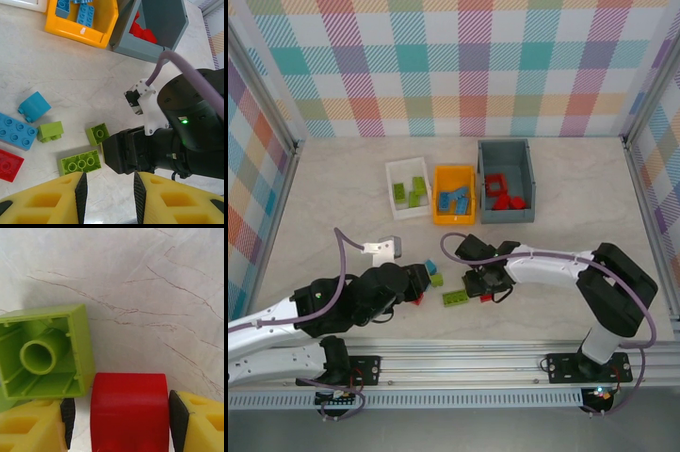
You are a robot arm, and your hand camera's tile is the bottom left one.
### Before grasping the upturned green brick at (40,350), does the gripper need to go left? Yes or no?
yes

### What distance lies between the red brick at (130,405) and the tips of the gripper, in cm?
About 1.1 cm.

### How much should the hand move up or down, in its own frame, to line up with the upturned green brick at (40,350), in cm?
Jog 2.5 cm up.

